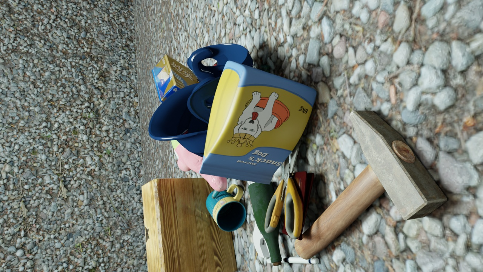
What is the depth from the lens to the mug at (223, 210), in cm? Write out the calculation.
Edges: (231, 184), (231, 231)
Real span across the view ≈ 12.7 cm
Apparent span = 231 - 184 = 47 px
Focal length ≈ 350 px
Depth = focal length · real span / apparent span = 350 · 12.7 / 47 = 94.6 cm
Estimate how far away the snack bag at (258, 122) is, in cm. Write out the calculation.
Edges: (272, 74), (237, 179)
Real span across the view ≈ 20.1 cm
Apparent span = √((272 - 237)² + (179 - 74)²) = 111 px
Depth = focal length · real span / apparent span = 350 · 20.1 / 111 = 63.4 cm
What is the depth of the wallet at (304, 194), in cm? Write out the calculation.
Edges: (296, 171), (286, 234)
Real span across the view ≈ 11.4 cm
Apparent span = √((296 - 286)² + (234 - 171)²) = 64 px
Depth = focal length · real span / apparent span = 350 · 11.4 / 64 = 62.3 cm
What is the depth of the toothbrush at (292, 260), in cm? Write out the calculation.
Edges: (265, 259), (319, 260)
Real span across the view ≈ 10.8 cm
Apparent span = √((319 - 265)² + (260 - 259)²) = 54 px
Depth = focal length · real span / apparent span = 350 · 10.8 / 54 = 70.0 cm
